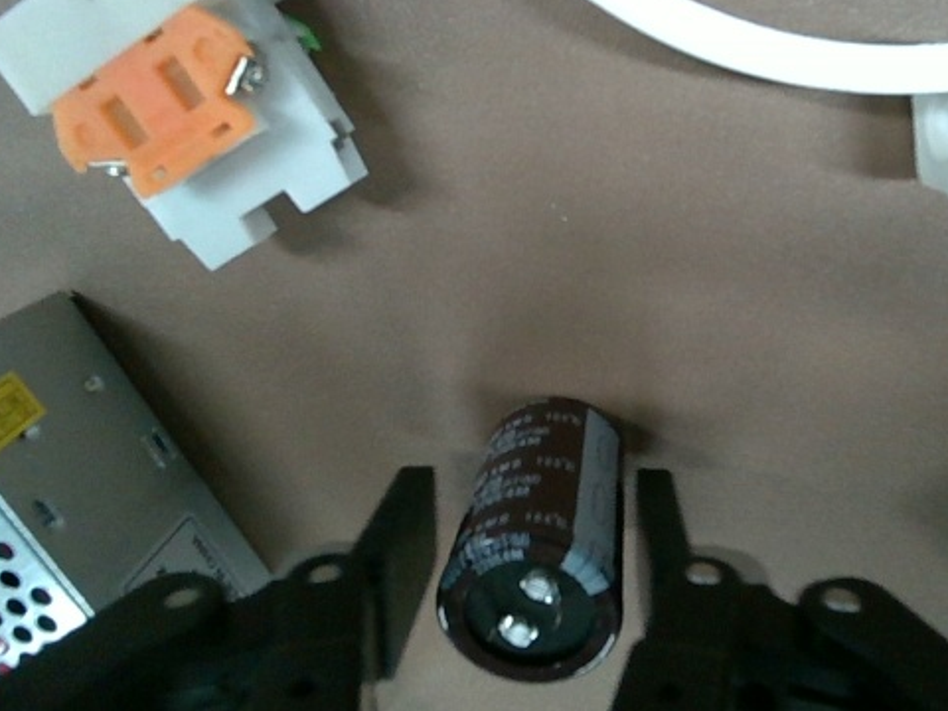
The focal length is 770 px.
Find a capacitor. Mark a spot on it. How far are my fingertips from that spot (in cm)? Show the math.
Where the fingertips would meet: pixel (533, 538), depth ~ 16.4 cm
Capacitor: pixel (536, 528), depth ~ 12.0 cm
Ahead = object depth - fingertip depth = 12.0 - 16.4 = -4.4 cm
Right of the fingertips ~ 0.3 cm
Down from the fingertips ~ -1.8 cm
Total distance = sqrt(ahead**2 + right**2 + down**2) = sqrt((-4.4)**2 + 0.3**2 + (-1.8)**2) = 4.8 cm
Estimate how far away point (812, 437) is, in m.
0.158
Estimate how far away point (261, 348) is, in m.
0.160
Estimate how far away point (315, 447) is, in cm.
16.6
